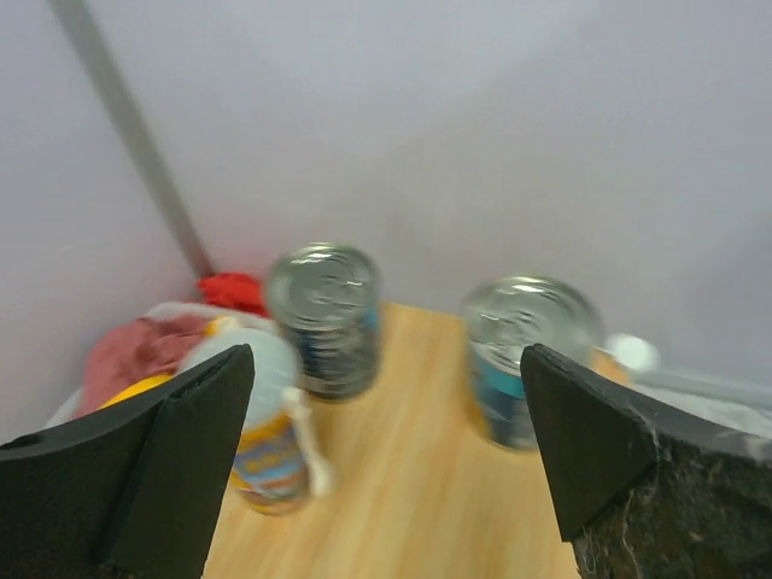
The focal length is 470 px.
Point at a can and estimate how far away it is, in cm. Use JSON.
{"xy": [515, 313], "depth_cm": 31.4}
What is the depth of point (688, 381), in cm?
72.7
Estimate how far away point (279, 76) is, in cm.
61.5
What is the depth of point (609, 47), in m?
0.485
